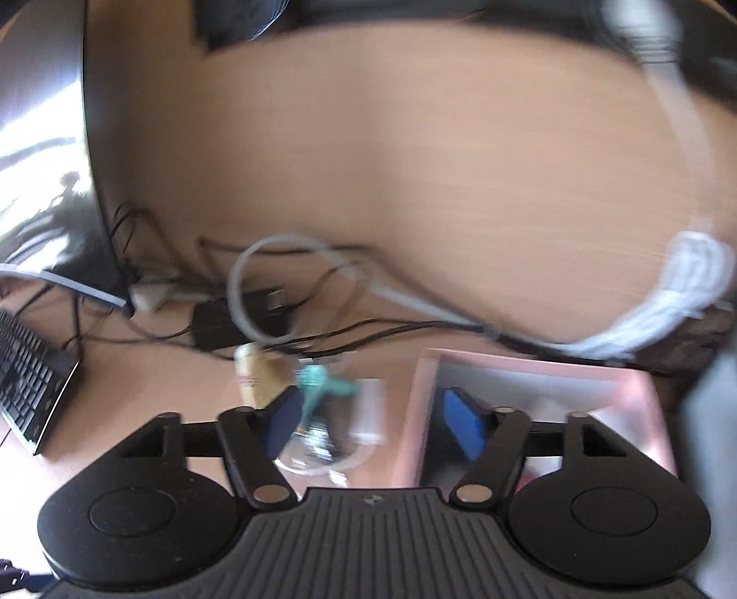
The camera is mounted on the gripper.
**The pink box at (529, 368) and the tube at (258, 373): which is further from the camera?**
The tube

**What distance separates the bag at (322, 447) from the camera?**
About 25.4cm

**Identify the one closer to the camera: point (324, 21) or point (619, 240).**
Point (324, 21)

**Work out how far point (168, 343) is from the camera's viewpoint.**
About 35.9cm

**Point (496, 203) — depth?**
About 26.1cm

